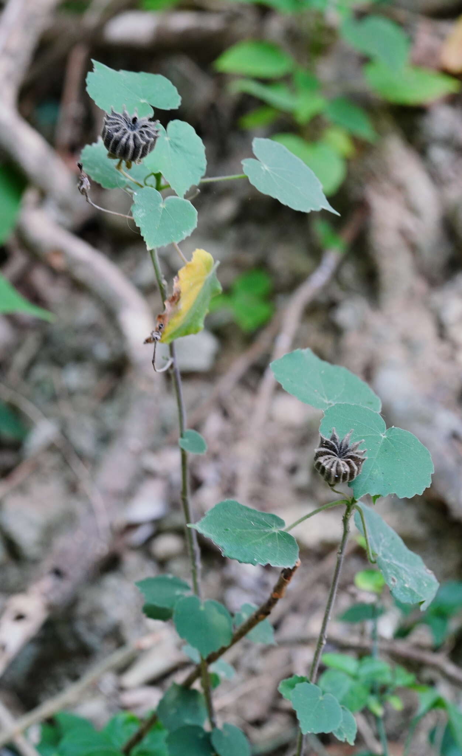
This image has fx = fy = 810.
**Question:** Work out how far the dried seed capsule near [128, 136] is from the plant stem near [183, 491]. Give it in cm.
**Answer:** 12.1 cm

**Question:** Work out how far the yellow leaf near [191, 296] is from the green heart-shaped leaf near [382, 452]. Give it in cm.
**Answer:** 7.1 cm

**Question:** Work out how far the spot at [211, 611] is from the leaf with hole near [397, 561]. Give it in cm.
**Answer:** 6.7 cm

**Question:** Work out how far the spot at [209, 631] is from the spot at [378, 443]. Give it in cm.
**Answer:** 9.2 cm

**Question:** I need to know if the dried seed capsule near [128, 136] is closer than 50 cm to the camera. (yes/no)
**Answer:** yes

**Question:** Give the depth of the plant stem near [183, 491] relative to the camera. Give it in cm.
**Answer:** 28.2 cm

**Question:** How far is the leaf with hole near [397, 561] from me, looking through this camera, in cm?
**Answer:** 25.2 cm

